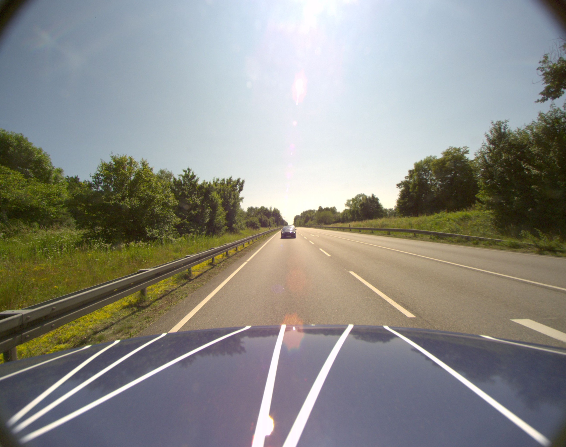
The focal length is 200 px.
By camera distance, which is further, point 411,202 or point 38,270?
point 411,202

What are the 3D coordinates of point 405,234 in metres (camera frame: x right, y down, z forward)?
(12.26, 0.87, 20.01)

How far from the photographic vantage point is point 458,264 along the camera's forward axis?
23.1 ft

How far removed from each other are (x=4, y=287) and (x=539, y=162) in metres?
21.5

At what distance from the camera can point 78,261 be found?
6527mm

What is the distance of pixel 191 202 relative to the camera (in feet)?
50.1

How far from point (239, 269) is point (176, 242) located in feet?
21.9

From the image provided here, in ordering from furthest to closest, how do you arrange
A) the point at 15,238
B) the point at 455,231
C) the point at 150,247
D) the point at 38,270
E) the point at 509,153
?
1. the point at 455,231
2. the point at 509,153
3. the point at 15,238
4. the point at 150,247
5. the point at 38,270

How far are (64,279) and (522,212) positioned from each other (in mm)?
20896

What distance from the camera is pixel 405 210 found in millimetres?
38830

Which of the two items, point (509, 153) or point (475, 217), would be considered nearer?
point (509, 153)

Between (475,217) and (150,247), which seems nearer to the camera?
(150,247)

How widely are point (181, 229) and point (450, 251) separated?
1656 cm

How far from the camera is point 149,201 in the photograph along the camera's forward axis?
10.2m

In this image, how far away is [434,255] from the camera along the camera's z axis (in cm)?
899

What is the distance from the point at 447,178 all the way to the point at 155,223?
37.3 meters

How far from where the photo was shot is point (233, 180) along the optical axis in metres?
25.3

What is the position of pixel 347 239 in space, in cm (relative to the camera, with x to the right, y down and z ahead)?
(593, 127, 1848)

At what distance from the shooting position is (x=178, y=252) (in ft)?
35.5

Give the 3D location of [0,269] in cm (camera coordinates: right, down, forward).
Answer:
(-812, 124, 569)

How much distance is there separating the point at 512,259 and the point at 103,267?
14.6 meters

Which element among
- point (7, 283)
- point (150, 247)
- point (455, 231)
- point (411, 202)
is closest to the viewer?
point (7, 283)

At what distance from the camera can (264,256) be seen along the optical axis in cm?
1057
